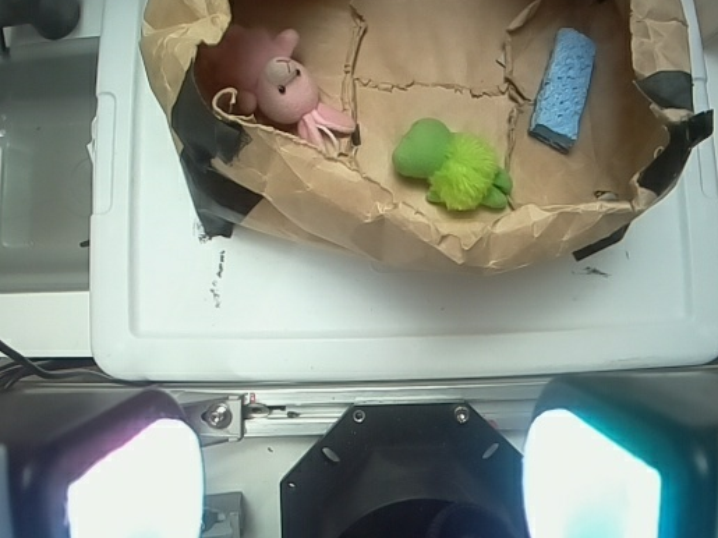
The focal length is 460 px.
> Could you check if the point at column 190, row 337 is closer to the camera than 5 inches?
No
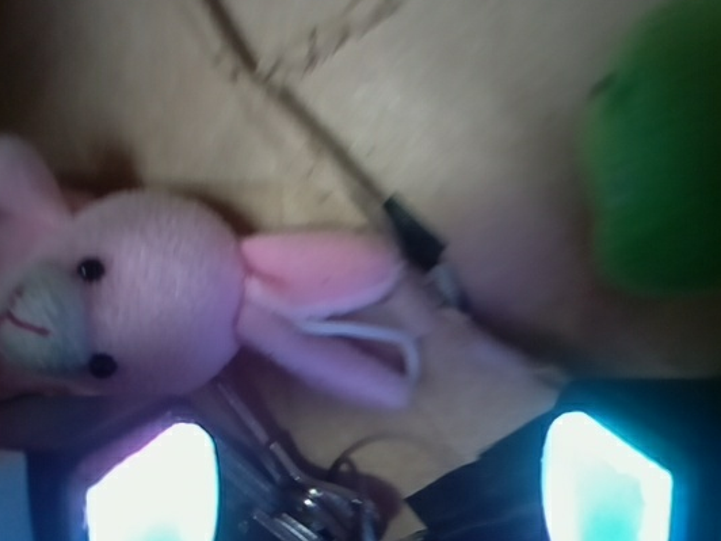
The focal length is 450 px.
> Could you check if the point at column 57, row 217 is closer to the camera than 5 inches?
Yes
